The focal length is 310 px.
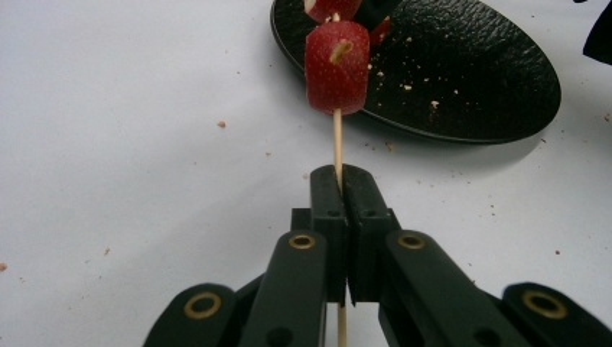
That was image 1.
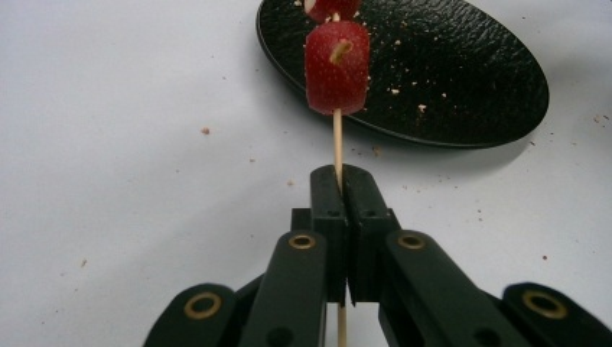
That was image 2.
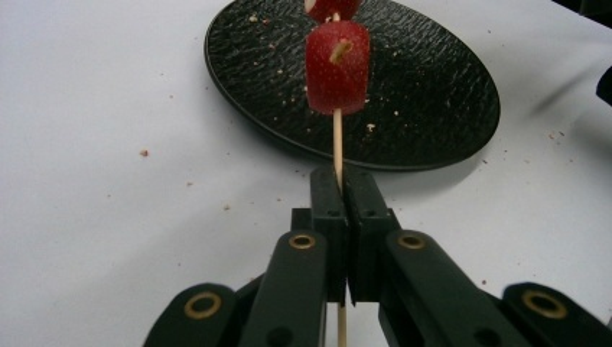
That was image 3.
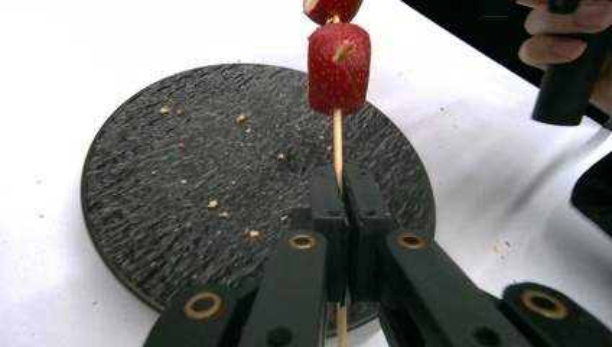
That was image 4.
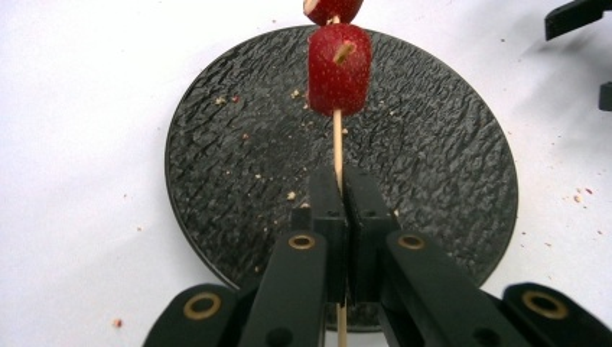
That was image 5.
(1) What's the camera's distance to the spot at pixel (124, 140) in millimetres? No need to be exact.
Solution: Looks like 200 mm.
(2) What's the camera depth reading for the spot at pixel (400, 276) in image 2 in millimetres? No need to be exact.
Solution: Approximately 63 mm.
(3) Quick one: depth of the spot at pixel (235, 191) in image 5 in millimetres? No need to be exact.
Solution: Close to 175 mm.
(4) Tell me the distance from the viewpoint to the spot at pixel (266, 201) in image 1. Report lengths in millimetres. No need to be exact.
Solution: I'd estimate 151 mm.
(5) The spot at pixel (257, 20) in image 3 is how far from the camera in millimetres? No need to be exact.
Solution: 238 mm from the camera.
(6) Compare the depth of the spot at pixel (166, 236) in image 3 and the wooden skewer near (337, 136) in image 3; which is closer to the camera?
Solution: It looks like the wooden skewer near (337, 136) in image 3 is nearer.
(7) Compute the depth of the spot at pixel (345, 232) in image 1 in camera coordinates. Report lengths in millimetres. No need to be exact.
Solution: About 78 mm from the camera.
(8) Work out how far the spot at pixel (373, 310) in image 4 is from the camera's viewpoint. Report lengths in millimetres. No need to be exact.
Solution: Maybe 144 mm.
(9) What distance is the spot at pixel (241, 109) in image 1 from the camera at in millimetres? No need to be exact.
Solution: 184 mm, roughly.
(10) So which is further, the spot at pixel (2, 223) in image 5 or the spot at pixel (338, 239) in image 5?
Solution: I'd go with the spot at pixel (2, 223) in image 5.
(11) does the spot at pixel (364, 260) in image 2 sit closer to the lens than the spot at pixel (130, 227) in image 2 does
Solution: Yes.
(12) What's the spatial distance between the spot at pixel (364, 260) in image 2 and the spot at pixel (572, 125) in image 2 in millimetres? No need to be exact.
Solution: Around 246 mm.
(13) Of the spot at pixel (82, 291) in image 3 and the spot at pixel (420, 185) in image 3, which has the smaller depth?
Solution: The spot at pixel (82, 291) in image 3 is closer.
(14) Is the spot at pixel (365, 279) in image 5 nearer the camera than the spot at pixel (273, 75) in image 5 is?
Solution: Yes.
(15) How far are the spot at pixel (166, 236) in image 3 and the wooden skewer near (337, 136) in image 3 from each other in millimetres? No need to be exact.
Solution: Somewhere around 94 mm.
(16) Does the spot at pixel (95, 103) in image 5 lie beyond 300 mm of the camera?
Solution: No.
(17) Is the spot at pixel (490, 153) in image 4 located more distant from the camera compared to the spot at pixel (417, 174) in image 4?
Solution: Yes.
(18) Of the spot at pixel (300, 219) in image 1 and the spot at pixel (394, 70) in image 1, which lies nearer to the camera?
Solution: the spot at pixel (300, 219) in image 1
